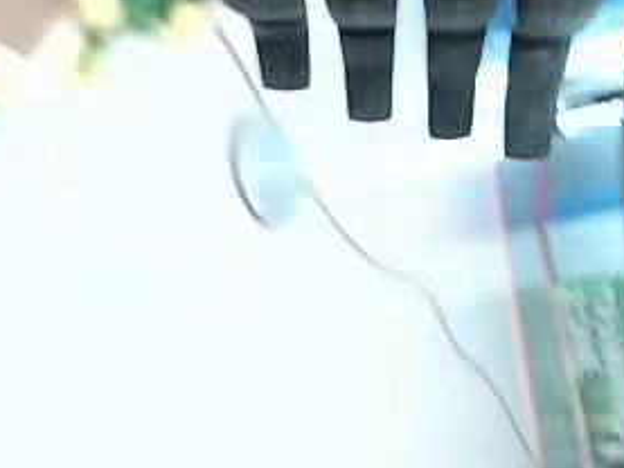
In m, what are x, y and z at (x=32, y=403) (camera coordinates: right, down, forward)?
(-0.315, 0.191, 0.854)

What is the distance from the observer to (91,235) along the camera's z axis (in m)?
0.979

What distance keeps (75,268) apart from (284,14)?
2.858ft

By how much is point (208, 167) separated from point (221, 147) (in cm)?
7.0

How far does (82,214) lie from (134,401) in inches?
10.38

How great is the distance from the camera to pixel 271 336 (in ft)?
4.354

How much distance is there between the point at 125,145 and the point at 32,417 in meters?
0.406

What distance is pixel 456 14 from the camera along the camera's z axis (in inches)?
5.02

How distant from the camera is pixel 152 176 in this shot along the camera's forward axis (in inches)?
43.67

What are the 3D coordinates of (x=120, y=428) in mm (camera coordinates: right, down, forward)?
(-246, 252, 965)

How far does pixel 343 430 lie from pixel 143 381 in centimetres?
61.2

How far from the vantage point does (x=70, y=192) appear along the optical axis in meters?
0.957

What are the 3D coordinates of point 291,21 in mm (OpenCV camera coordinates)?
(-4, -44, 138)

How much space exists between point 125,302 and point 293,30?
0.910m

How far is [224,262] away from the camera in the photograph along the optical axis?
123.8cm

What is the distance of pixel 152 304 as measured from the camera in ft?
3.475

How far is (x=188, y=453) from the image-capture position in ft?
3.522

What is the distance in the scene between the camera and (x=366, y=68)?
0.163 metres
